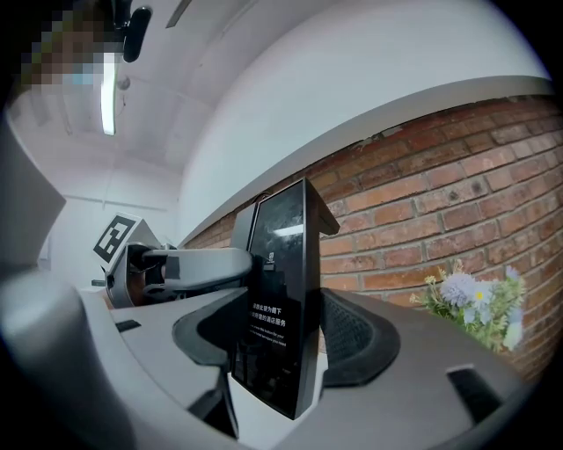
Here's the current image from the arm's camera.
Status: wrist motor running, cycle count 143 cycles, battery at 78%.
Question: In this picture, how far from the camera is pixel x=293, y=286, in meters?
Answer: 0.100 metres

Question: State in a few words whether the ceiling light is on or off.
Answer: Switched on

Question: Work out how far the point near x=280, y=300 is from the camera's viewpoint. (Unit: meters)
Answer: 0.102 metres

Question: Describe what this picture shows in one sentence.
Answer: A gripper's jaws are around a glossy black box-like object with white writing on it, in front of a brick wall with some flowers to the right.

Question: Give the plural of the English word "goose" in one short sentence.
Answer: The plural of "goose" is "geese".

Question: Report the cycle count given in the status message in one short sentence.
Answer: The cycle count is 143 cycles.

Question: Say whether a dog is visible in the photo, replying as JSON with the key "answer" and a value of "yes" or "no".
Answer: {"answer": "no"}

